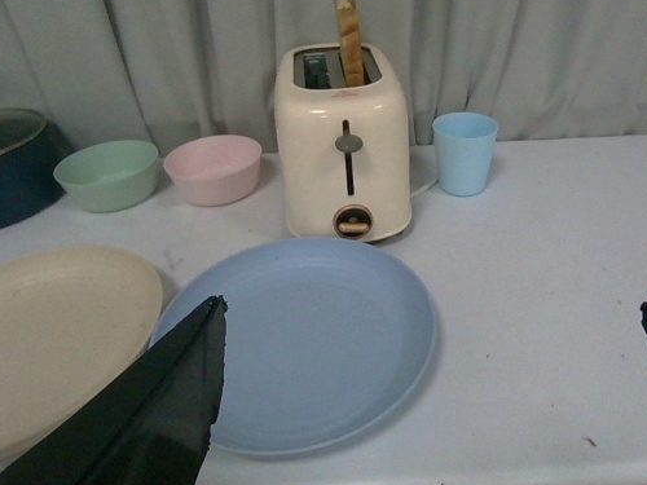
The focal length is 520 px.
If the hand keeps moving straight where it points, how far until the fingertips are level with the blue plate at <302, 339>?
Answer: 23.3 cm
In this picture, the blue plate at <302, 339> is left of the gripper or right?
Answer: left
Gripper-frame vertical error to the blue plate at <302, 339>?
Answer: 26.1 cm down
